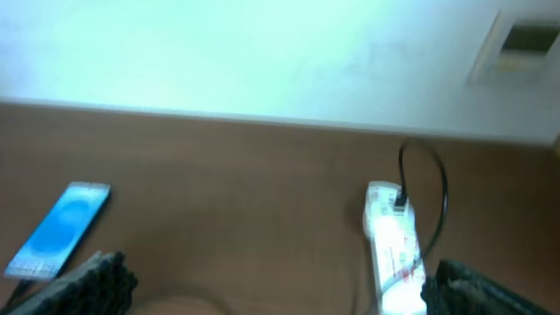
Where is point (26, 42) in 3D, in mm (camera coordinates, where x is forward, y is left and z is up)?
(628, 501, 226)

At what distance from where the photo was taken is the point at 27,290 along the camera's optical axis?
0.42m

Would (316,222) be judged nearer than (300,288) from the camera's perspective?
No

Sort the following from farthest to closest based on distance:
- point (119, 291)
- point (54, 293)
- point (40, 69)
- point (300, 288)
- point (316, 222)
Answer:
point (40, 69) > point (316, 222) > point (300, 288) > point (119, 291) > point (54, 293)

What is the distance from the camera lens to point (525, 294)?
438mm

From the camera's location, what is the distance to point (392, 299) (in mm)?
403

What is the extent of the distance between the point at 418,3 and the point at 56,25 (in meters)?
0.66

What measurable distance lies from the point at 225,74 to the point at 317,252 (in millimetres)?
386

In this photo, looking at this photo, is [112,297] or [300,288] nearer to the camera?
[112,297]

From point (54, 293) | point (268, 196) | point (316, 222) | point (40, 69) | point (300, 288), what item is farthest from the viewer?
point (40, 69)

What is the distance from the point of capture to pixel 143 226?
495 millimetres

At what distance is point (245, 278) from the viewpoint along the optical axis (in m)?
0.44

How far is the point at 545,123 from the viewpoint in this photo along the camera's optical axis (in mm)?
661

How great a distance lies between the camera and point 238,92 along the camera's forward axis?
2.189 ft

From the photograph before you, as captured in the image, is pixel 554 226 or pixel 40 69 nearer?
pixel 554 226

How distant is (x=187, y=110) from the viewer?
0.70 m

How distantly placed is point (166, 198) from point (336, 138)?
1.169 ft

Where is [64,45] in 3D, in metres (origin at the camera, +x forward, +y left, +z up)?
(0.625, 0.423, 0.219)

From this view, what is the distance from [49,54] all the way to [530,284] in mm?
927

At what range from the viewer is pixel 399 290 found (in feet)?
1.35

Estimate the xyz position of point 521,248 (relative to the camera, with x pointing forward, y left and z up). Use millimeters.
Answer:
(493, -377, -142)

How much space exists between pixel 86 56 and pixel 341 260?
2.024ft

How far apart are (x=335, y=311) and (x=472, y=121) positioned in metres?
0.51
